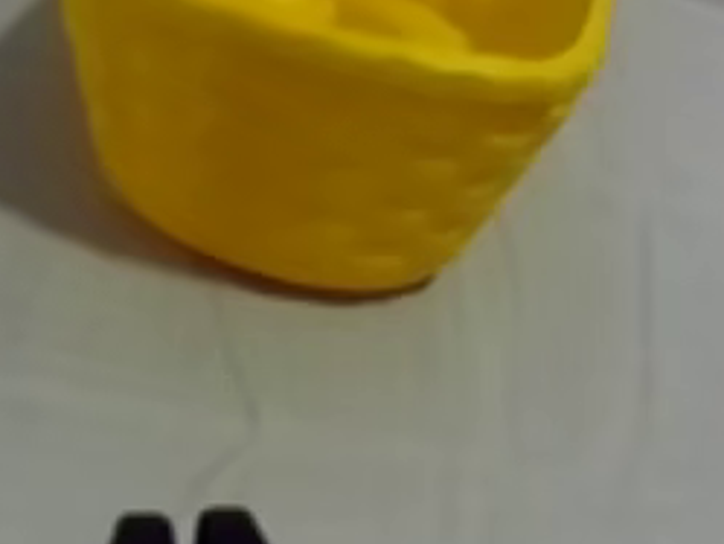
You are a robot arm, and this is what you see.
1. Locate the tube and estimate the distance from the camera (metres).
No tube in this image.
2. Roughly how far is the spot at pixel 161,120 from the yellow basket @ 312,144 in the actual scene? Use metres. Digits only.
0.051
